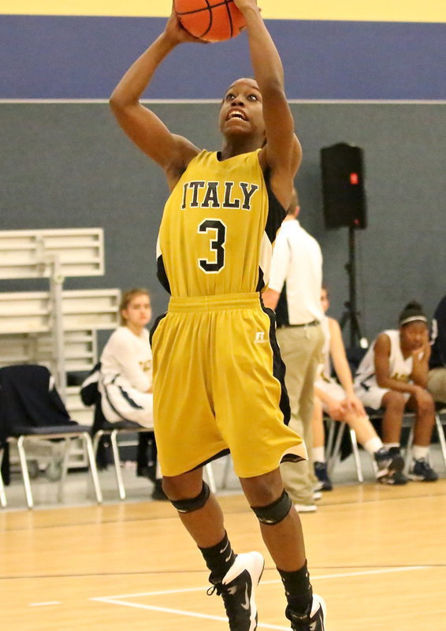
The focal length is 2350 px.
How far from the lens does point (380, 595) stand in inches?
357

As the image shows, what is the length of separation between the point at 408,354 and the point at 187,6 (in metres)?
10.2

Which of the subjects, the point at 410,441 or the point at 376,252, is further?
the point at 376,252

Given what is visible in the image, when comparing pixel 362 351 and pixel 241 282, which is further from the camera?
pixel 362 351

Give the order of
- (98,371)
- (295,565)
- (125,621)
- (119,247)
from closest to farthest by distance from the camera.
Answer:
(295,565), (125,621), (98,371), (119,247)

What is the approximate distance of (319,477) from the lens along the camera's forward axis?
52.7ft

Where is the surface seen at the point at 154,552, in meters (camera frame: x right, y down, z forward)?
(-0.34, 1.17, 11.61)

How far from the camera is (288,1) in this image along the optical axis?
69.2 ft

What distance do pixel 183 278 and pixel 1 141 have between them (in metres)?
12.0

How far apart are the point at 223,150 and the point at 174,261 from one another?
64cm

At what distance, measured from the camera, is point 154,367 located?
7.50 m

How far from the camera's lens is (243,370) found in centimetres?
711

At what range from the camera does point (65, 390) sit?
17728 millimetres

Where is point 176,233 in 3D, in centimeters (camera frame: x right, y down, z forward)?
(-15, -26, 739)

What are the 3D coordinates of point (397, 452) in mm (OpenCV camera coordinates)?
(1247, 977, 16779)

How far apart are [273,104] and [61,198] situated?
12.4 m

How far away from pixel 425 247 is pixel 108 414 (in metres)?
6.64

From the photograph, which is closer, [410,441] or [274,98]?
[274,98]

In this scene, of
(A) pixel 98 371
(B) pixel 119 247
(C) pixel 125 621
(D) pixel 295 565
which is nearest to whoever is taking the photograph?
(D) pixel 295 565

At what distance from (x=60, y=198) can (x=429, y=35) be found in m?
4.47

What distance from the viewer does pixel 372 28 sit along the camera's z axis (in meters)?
21.7

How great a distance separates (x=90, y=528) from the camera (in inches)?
525

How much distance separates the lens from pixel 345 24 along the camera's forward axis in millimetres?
21554
